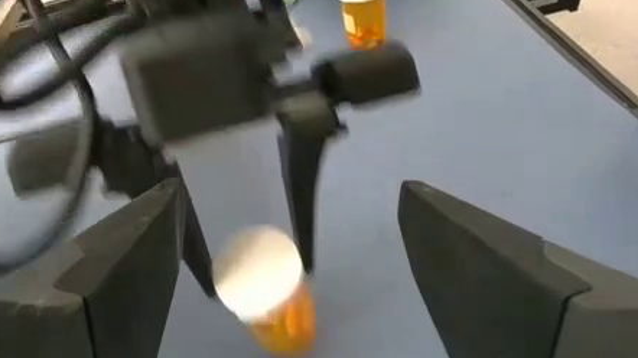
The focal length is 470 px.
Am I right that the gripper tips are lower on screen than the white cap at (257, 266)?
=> no
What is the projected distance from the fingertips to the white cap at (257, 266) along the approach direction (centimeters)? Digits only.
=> 9
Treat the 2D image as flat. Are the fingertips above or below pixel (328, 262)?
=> above
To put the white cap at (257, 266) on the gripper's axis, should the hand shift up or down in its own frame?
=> down
